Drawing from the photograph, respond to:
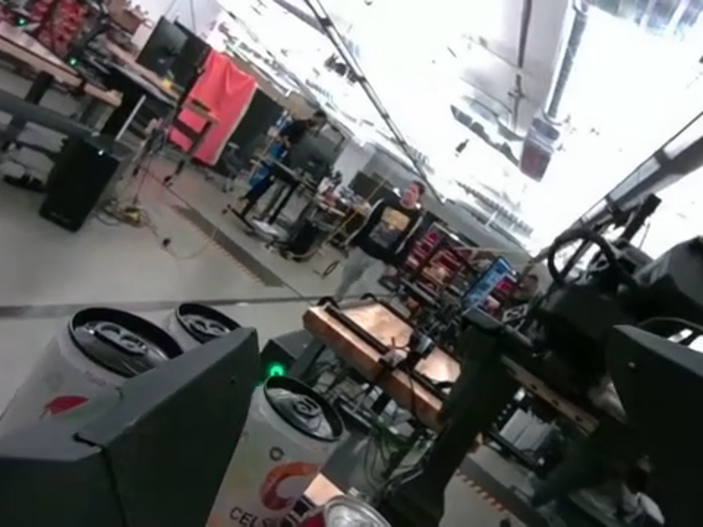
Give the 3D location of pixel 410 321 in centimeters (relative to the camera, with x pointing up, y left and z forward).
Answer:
(-30.8, -31.9, 250.9)

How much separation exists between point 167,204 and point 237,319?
2004 mm

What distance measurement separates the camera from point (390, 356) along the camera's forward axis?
5.658 feet

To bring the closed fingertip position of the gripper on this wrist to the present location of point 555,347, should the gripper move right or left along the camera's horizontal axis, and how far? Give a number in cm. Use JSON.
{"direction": "right", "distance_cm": 14.1}

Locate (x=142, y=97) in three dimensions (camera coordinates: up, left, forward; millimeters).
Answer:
(1292, 1613, 3837)

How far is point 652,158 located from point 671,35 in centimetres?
64.4

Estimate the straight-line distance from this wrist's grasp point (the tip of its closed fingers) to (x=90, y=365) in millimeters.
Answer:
158

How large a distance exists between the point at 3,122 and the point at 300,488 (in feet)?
12.898

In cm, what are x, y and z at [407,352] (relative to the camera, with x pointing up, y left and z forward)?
(-32.9, -21.1, 175.0)

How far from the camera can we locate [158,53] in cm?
396.7

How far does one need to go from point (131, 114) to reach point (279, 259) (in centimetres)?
210.0

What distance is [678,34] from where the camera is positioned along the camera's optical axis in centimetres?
202.0

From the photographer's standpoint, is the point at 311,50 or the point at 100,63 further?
the point at 311,50

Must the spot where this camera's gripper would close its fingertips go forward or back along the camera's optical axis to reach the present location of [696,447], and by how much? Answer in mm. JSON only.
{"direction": "back", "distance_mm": 33}

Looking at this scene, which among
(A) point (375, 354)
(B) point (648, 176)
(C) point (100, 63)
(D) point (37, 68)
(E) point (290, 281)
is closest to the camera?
(A) point (375, 354)

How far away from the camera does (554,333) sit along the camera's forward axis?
354mm

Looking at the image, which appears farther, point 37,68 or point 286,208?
point 286,208

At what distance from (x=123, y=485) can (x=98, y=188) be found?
3.487 metres

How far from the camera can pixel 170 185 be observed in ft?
17.923

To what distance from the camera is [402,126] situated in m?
5.238

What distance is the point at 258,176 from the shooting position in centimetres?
576.1

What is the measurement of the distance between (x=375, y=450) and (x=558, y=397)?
234.5cm

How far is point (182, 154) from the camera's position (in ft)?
18.640

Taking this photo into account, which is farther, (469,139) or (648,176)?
(469,139)

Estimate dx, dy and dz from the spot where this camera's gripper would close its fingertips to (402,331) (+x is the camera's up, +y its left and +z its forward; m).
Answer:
(-0.301, -0.221, 2.118)

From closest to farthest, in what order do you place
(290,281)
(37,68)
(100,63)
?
(37,68) → (100,63) → (290,281)

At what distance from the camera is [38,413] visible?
20.3cm
